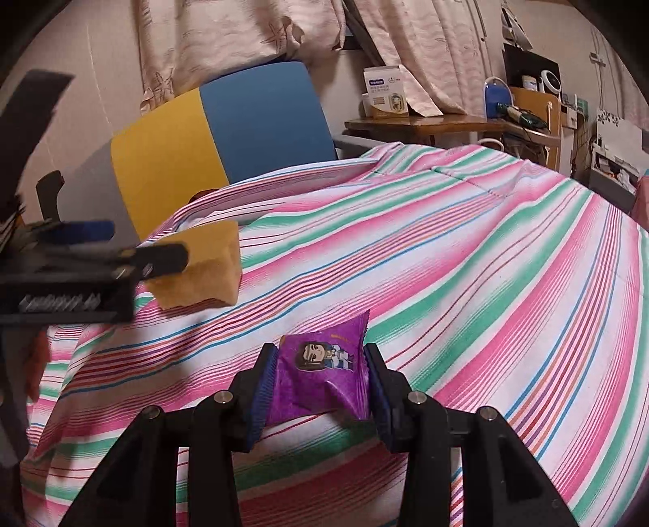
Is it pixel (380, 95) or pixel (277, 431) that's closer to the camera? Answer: Pixel (277, 431)
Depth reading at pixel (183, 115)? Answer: 586 mm
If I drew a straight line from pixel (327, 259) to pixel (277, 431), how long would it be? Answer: 142 mm
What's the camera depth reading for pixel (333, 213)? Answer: 274 mm
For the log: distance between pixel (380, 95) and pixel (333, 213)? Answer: 855 mm
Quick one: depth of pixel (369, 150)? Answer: 570 mm
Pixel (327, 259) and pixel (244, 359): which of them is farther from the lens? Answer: Pixel (327, 259)
